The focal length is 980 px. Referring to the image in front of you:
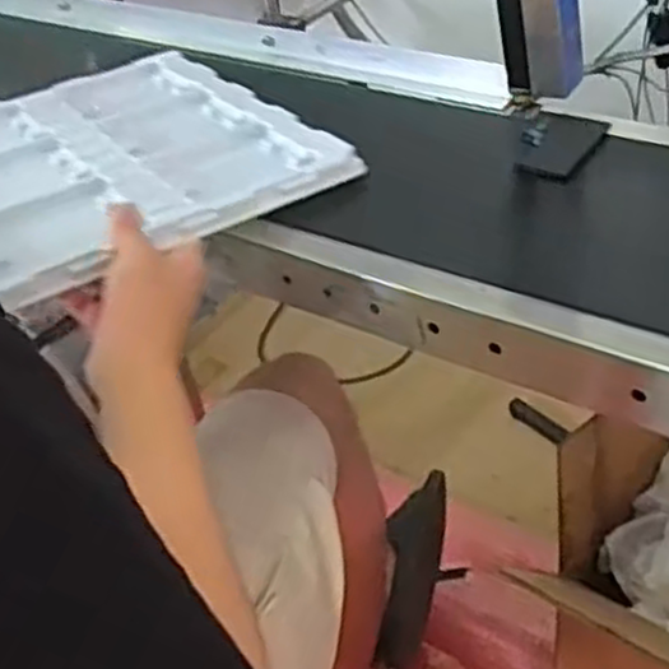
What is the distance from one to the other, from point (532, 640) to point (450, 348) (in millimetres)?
635

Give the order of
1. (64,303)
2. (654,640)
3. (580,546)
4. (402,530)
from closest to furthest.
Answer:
(64,303) → (654,640) → (580,546) → (402,530)

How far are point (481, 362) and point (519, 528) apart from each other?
65.4 cm

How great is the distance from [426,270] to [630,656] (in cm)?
42.3

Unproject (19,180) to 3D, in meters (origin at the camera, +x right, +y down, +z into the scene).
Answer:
(-0.224, -0.112, 0.712)

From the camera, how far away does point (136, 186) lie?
677mm

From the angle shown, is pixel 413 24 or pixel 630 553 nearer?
pixel 630 553

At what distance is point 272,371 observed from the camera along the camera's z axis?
82.4 cm

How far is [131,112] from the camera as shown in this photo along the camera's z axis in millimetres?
795

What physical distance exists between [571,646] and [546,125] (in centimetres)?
54.5

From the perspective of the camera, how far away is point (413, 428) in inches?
59.62

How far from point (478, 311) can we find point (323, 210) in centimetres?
17.7

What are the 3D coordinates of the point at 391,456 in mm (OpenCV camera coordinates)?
(88, 178, 1478)

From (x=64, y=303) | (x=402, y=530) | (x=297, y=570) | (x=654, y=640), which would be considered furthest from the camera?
(x=402, y=530)

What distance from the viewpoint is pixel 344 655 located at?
38.53 inches

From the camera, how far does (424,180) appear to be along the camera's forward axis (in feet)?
2.44

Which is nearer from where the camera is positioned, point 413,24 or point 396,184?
point 396,184

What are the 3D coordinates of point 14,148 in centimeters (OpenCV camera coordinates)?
(-24.5, -14.5, 76.3)

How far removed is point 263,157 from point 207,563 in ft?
1.11

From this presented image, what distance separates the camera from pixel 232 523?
0.66 m

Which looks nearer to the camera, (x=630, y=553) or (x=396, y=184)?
(x=396, y=184)

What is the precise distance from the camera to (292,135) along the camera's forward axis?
0.72m

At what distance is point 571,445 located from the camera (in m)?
0.91
